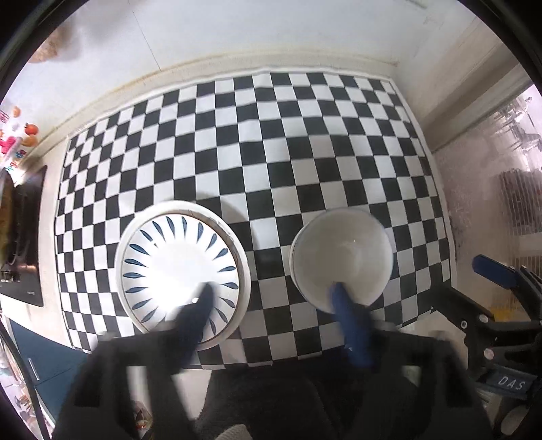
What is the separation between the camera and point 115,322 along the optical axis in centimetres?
27.4

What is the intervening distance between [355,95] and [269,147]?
24.5 centimetres

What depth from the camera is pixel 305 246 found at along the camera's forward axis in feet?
0.75

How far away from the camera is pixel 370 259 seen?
23.3 centimetres

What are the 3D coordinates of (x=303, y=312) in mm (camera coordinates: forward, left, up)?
(298, -45, -128)

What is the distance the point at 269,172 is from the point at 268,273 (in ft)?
0.53

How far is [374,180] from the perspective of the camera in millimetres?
334

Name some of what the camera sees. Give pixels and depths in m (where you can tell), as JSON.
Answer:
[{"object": "glass pane", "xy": [501, 176]}, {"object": "white bowl", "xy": [342, 260]}, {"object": "white wall", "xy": [236, 40]}, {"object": "checkered mat", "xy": [271, 152], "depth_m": 0.330}, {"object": "pan", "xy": [6, 220]}]

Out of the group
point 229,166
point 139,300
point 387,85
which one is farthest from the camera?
point 387,85

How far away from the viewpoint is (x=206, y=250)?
0.27m

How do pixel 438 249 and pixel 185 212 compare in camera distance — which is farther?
pixel 438 249

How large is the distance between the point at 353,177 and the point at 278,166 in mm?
130

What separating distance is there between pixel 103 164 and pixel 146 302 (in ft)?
1.01

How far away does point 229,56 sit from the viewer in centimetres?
31.4

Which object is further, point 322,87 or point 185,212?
point 322,87

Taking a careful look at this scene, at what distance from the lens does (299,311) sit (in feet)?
0.98

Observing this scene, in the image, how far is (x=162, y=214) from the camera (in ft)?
0.85

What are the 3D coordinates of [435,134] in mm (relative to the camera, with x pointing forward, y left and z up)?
(380, -428, 251)
